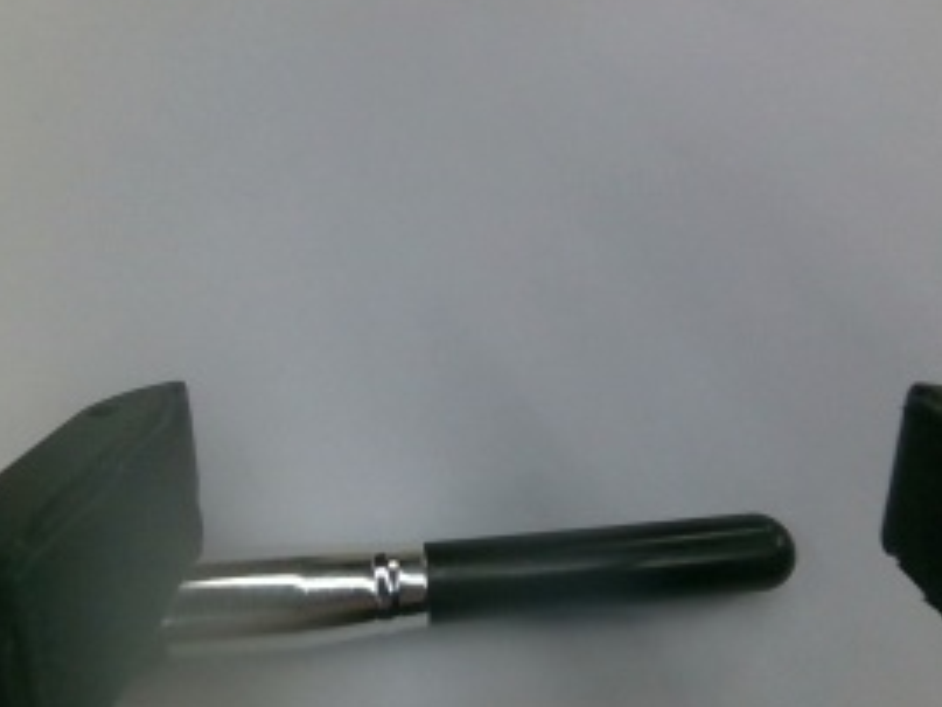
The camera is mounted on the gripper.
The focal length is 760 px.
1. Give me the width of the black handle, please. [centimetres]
1.4 cm
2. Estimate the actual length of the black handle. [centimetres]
7.6 cm
